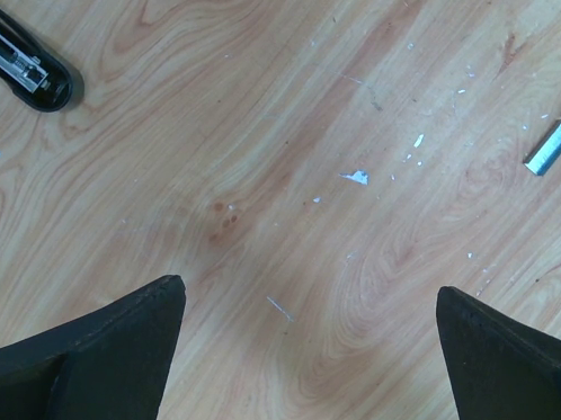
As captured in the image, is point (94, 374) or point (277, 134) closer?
point (94, 374)

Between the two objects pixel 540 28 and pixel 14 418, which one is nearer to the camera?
pixel 14 418

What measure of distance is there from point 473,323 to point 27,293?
0.258m

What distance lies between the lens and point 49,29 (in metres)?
0.255

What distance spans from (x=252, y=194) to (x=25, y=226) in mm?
134

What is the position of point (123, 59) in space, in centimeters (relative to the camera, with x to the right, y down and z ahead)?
(-8.7, -8.4, 25.6)

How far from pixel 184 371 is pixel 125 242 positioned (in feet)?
0.289

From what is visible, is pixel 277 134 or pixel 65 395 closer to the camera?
pixel 65 395

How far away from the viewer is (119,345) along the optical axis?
10.4cm

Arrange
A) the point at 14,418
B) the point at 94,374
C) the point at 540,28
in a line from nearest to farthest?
the point at 14,418 → the point at 94,374 → the point at 540,28

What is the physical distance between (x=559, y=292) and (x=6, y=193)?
34.5 centimetres

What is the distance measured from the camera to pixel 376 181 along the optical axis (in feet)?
0.866

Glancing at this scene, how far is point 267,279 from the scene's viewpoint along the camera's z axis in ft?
0.885

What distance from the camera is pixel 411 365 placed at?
0.276 m

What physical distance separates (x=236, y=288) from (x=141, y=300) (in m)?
0.151

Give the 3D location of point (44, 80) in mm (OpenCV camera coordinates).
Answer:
(-118, -65, 231)

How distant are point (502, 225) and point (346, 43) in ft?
0.481

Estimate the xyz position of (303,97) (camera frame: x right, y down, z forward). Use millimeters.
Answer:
(14, -65, 259)

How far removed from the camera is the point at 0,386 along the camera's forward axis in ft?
0.214

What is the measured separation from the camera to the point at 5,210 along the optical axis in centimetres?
26.5

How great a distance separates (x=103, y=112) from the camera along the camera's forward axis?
0.259m

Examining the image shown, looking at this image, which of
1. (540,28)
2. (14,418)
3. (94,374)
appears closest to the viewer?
(14,418)

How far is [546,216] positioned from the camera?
266mm
